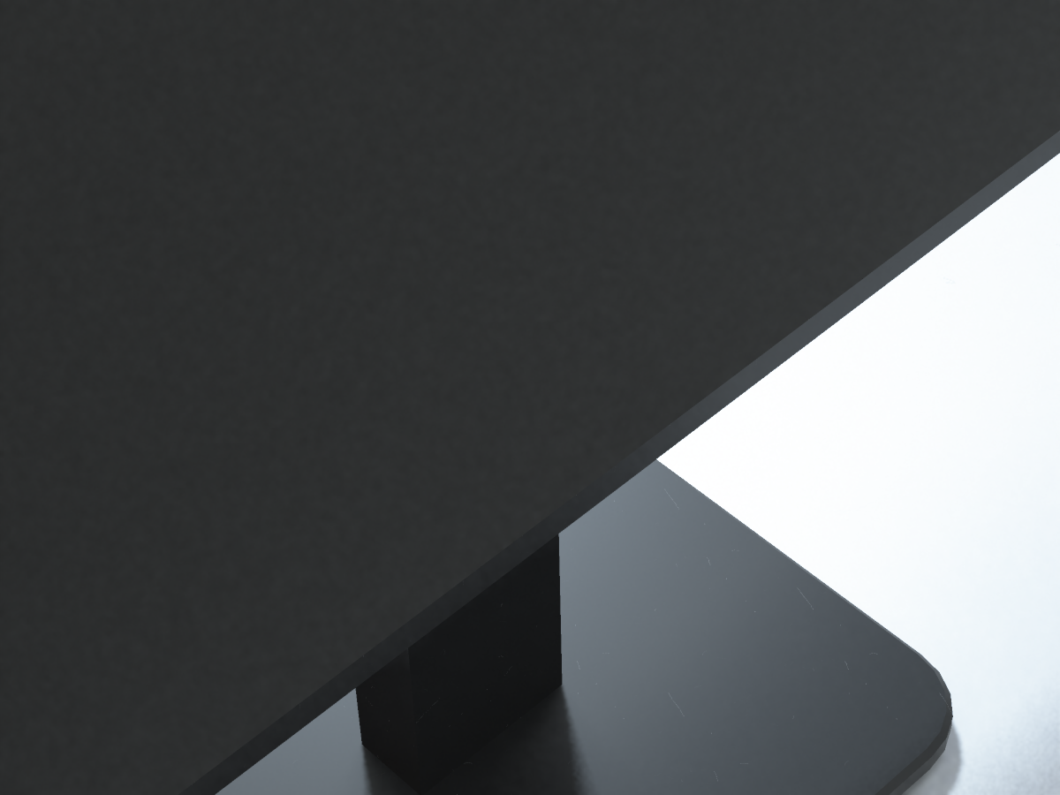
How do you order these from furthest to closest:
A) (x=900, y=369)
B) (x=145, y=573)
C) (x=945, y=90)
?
1. (x=900, y=369)
2. (x=945, y=90)
3. (x=145, y=573)

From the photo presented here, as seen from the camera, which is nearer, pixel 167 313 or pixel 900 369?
pixel 167 313

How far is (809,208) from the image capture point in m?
0.728

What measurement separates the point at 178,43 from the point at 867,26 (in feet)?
0.780

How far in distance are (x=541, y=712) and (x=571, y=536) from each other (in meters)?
0.066

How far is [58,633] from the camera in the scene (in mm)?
590

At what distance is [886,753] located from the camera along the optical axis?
0.777 meters

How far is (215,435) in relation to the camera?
592mm

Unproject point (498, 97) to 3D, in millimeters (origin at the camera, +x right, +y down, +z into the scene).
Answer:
(-7, -65, 601)

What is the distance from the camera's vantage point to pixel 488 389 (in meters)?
0.662

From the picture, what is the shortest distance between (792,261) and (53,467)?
24.9cm

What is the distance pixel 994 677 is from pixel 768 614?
0.068 meters

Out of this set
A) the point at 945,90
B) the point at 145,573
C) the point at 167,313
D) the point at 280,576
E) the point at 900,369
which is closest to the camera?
the point at 167,313

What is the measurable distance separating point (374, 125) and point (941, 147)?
240 mm

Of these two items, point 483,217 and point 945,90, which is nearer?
point 483,217

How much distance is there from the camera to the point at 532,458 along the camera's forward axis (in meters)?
0.694

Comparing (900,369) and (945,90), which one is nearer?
(945,90)

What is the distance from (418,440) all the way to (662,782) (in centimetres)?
16.8

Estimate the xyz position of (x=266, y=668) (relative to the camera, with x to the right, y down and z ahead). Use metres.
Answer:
(-0.063, 0.064, 0.657)

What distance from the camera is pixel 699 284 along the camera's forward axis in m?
0.708

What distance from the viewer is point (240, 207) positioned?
0.557 m

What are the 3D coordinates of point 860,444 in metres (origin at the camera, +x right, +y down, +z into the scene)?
(0.104, 0.015, 0.870)

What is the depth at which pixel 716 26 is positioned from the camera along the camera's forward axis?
648mm
